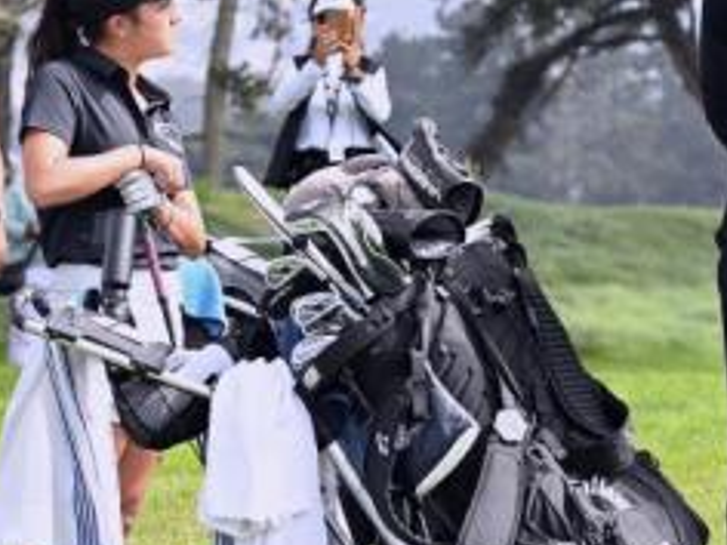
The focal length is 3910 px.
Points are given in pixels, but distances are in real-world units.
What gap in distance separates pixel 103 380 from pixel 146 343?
471mm

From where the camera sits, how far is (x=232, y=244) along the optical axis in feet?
28.2

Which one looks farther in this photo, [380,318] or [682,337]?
[682,337]

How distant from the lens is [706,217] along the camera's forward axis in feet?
129

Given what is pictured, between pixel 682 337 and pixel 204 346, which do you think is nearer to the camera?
pixel 204 346

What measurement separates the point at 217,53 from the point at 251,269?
1362 inches

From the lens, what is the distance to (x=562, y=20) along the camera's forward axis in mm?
52908

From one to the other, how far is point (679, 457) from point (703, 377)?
650 centimetres

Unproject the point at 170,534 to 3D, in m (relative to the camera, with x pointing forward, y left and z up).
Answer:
(12.93, 0.64, -0.87)

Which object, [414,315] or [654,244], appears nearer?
[414,315]

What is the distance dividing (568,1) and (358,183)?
43999 millimetres

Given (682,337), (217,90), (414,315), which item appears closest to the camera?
(414,315)

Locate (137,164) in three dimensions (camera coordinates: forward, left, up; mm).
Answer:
(8572, 496, 236)

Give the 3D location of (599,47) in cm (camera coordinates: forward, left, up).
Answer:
(5365, -323, 309)

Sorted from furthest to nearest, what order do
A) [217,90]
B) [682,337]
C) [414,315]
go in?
[217,90] → [682,337] → [414,315]

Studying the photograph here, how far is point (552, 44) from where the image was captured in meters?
54.2

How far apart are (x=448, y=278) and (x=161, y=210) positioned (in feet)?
3.06

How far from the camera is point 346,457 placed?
7.90 m

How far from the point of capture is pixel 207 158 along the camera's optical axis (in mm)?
43478

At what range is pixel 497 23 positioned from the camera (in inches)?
2024

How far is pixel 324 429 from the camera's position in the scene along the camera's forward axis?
7878 millimetres

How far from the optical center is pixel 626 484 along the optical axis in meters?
8.16

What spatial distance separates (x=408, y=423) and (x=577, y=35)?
45763 mm
